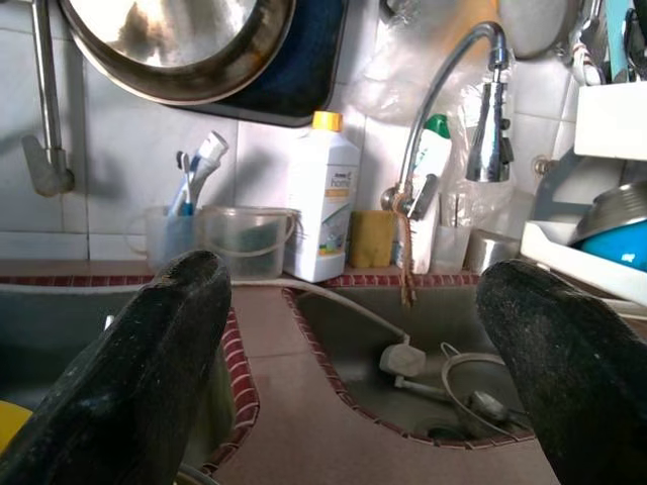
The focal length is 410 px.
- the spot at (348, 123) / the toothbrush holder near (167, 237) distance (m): 0.314
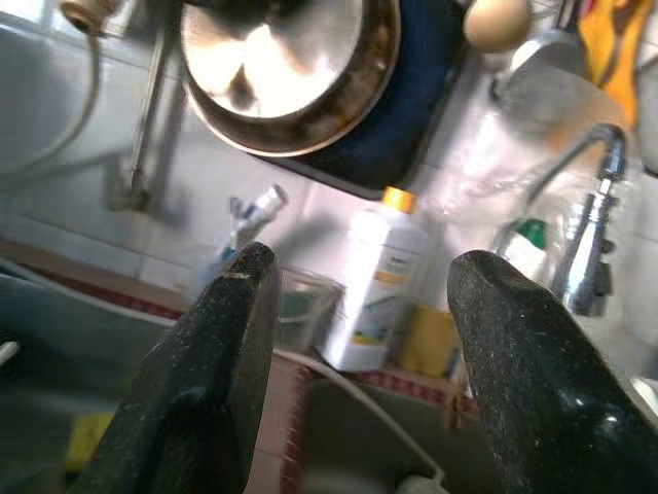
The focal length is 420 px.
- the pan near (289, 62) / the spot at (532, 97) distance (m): 0.292
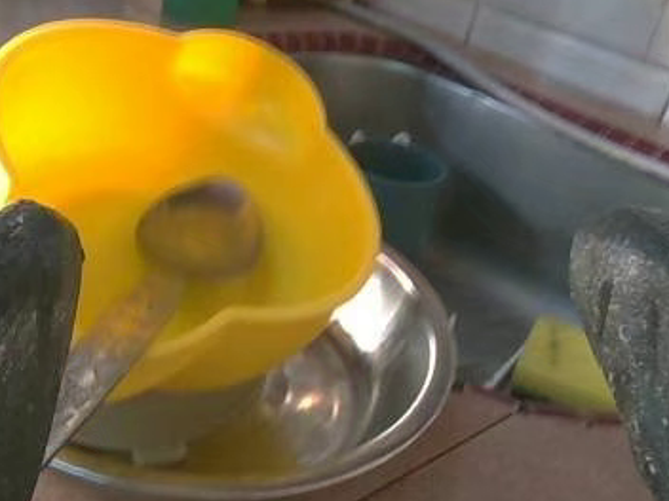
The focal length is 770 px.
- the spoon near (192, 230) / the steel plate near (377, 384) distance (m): 0.071
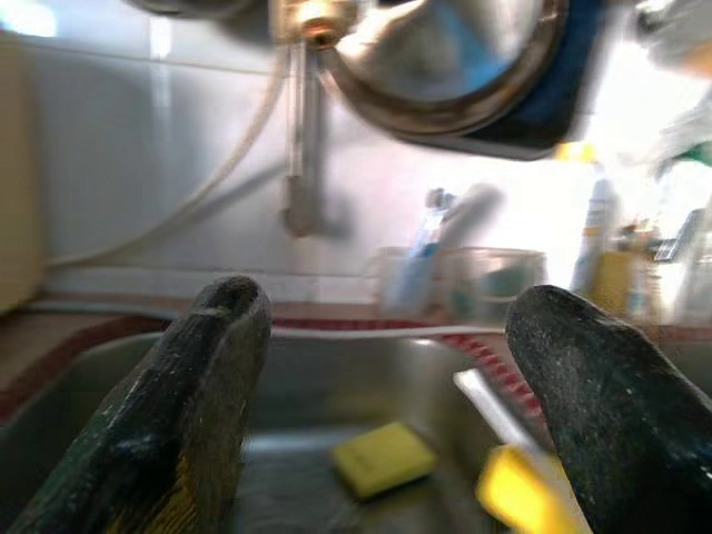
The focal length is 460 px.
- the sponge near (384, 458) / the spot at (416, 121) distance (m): 0.383
